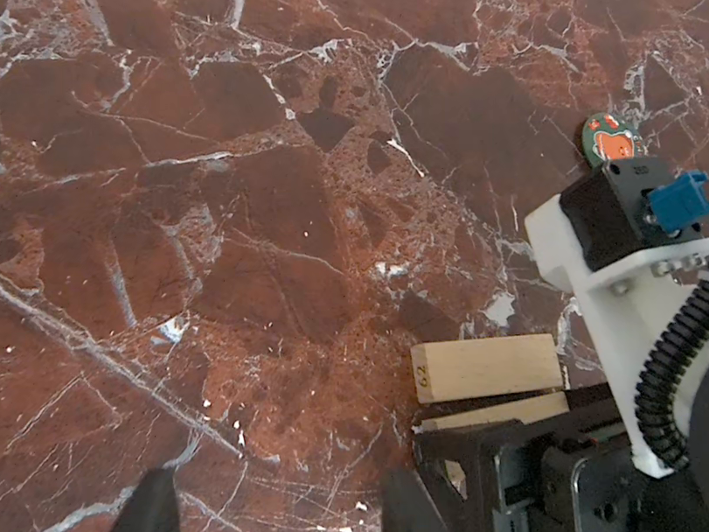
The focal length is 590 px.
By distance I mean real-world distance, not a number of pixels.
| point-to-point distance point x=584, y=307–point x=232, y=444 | 150 millimeters |
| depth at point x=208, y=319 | 267 millimeters |
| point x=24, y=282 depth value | 238 millimeters |
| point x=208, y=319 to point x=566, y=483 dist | 152 millimeters |
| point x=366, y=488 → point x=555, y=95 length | 256 millimeters |
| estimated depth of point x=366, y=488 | 282 millimeters |
